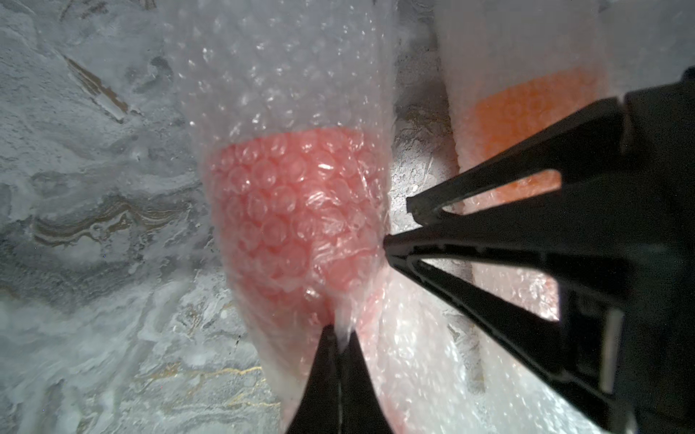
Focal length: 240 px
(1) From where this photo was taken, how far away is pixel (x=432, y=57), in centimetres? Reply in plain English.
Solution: The camera is 21.3 centimeters from pixel (x=432, y=57).
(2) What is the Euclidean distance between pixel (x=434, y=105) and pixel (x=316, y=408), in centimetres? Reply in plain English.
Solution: They're about 21.6 centimeters apart.
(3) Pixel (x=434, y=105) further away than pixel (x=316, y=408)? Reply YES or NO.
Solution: YES
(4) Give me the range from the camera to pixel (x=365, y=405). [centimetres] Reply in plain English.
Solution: About 6.0 centimeters from the camera.
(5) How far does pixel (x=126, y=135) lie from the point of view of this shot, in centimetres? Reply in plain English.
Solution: Close to 16.1 centimeters.
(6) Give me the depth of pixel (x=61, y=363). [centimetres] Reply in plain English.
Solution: Approximately 14.7 centimeters.
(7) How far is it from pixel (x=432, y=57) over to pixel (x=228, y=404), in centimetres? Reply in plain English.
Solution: Just about 29.8 centimeters.
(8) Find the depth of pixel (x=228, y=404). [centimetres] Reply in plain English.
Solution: Pixel (x=228, y=404) sits about 16.4 centimeters away.
